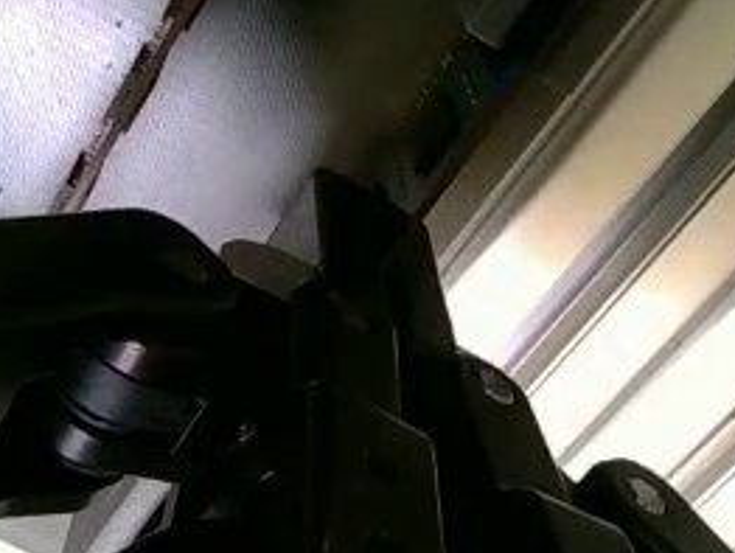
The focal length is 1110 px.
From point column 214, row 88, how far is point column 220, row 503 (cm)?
6.8

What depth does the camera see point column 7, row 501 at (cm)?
10.8

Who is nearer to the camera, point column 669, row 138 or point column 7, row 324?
point column 7, row 324

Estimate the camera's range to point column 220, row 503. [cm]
10.2

